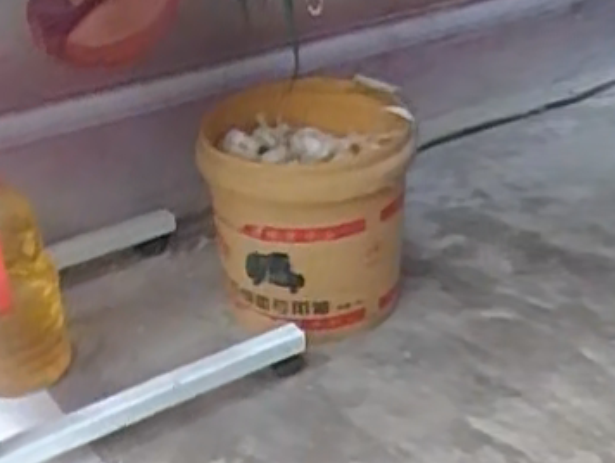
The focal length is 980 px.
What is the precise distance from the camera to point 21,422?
103.5 cm

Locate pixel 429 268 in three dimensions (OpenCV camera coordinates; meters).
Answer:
(0.160, 0.048, 1.292)

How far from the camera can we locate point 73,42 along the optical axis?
3.951 feet

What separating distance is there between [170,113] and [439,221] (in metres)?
0.418

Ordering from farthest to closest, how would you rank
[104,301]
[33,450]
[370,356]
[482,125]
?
[482,125]
[104,301]
[370,356]
[33,450]

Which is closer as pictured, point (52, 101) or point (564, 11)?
point (52, 101)

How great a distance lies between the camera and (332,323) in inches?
45.59

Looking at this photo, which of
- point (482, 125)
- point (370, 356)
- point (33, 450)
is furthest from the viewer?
point (482, 125)

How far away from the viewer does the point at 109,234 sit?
130.0 centimetres

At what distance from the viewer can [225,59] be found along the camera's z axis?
1.261 m

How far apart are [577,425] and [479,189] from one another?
18.78 inches

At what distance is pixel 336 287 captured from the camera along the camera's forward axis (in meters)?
1.123

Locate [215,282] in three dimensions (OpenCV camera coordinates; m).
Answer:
(-0.123, 0.068, 1.314)

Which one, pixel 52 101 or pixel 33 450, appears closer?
pixel 33 450

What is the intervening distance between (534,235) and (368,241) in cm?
37.7

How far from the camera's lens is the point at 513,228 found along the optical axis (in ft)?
4.594

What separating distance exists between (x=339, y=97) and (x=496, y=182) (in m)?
0.359

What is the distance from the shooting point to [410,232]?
1.363 m

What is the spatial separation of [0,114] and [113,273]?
251mm

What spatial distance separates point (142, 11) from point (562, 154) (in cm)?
68.8

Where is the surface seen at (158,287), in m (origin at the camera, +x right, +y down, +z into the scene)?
(-0.198, 0.074, 1.311)

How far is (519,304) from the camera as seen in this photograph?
1236 millimetres

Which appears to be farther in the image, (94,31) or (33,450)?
(94,31)
